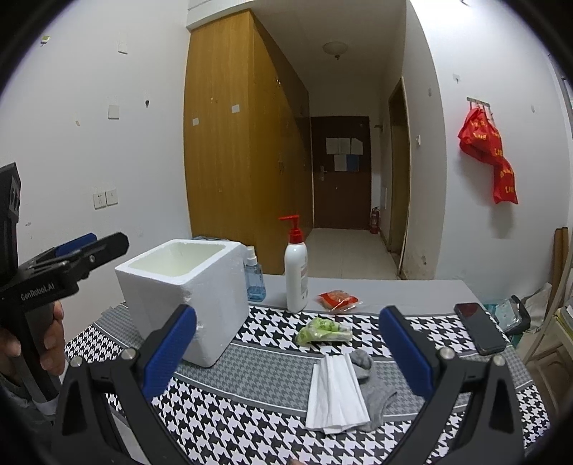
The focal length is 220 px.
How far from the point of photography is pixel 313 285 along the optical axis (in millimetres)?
558

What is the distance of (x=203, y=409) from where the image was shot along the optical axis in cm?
22.2

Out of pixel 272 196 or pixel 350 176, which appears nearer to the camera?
pixel 272 196

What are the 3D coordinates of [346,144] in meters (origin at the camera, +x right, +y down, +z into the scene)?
(1.040, -1.727, 3.468)

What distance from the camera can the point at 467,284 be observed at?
1.139m

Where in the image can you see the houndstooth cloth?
(272,444)

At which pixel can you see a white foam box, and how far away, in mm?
[186,286], 255 mm

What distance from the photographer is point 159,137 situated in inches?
49.05

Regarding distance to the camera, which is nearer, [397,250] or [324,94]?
[397,250]

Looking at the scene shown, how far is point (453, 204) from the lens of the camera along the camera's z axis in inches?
41.00

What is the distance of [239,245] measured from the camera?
39.5 centimetres

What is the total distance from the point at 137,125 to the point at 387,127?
2.926m

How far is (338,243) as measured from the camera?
10.462ft

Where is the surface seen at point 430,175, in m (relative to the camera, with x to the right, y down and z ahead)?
(1.032, -0.486, 1.277)

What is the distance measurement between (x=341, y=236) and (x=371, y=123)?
209.5cm

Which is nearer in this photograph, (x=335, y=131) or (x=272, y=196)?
(x=272, y=196)

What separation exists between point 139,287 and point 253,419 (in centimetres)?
25.3

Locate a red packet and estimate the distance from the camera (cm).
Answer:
(338, 299), 44.7 cm

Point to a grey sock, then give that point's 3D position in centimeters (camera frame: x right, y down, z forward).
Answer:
(376, 390), at (12.8, 21.0, 24.2)

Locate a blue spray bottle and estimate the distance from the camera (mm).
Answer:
(253,277), 490 mm

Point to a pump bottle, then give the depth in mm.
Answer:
[295, 272], 422 mm

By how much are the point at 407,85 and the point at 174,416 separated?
244.5 cm

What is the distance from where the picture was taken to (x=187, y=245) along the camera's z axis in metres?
0.426
